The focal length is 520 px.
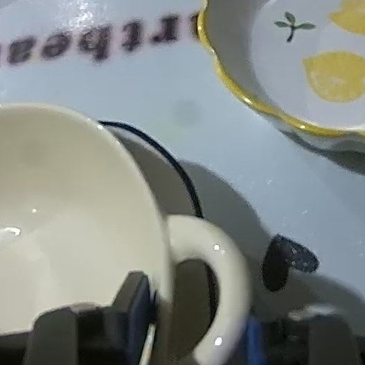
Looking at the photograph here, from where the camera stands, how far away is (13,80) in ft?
1.020

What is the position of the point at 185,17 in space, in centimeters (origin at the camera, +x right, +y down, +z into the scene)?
(0.1, -9.9, 29.7)

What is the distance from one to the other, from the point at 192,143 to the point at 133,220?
0.321 feet

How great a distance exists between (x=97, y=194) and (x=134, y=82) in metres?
0.113

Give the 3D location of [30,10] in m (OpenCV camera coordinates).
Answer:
(-0.106, -0.119, 0.334)

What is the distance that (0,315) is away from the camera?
0.203m

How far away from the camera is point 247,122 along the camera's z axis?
0.259m

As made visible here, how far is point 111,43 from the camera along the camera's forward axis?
302 millimetres

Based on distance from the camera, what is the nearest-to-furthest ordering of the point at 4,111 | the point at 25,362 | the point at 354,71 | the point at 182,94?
the point at 25,362 < the point at 4,111 < the point at 354,71 < the point at 182,94

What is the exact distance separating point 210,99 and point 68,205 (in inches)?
4.09

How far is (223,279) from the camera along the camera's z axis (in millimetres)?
134

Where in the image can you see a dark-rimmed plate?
[171, 166]

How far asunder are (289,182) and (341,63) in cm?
6.7

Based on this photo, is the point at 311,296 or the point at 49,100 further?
the point at 49,100

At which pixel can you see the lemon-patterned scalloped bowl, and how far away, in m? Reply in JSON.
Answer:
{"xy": [360, 29], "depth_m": 0.252}

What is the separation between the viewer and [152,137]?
0.270 metres

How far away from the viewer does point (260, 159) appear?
250mm

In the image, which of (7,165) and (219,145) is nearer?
(7,165)

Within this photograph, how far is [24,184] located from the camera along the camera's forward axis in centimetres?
21.0
